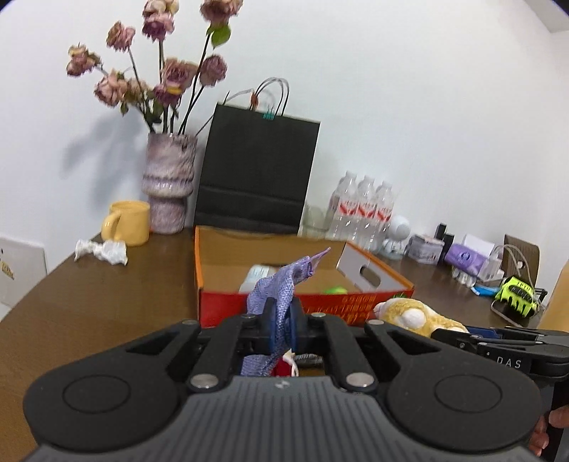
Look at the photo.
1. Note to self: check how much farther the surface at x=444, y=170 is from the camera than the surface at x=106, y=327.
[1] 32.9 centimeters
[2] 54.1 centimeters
[2]
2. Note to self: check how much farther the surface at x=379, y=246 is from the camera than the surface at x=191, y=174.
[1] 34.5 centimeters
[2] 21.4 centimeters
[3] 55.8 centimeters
[2]
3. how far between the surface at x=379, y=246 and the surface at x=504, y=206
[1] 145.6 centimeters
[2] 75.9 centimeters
[2]
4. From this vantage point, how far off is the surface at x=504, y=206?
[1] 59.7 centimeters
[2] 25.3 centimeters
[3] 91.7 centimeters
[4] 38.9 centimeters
[3]
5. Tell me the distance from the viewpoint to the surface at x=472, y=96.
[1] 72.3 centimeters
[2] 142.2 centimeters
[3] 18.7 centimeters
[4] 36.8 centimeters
[1]
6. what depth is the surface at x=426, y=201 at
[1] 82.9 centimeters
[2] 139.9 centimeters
[1]
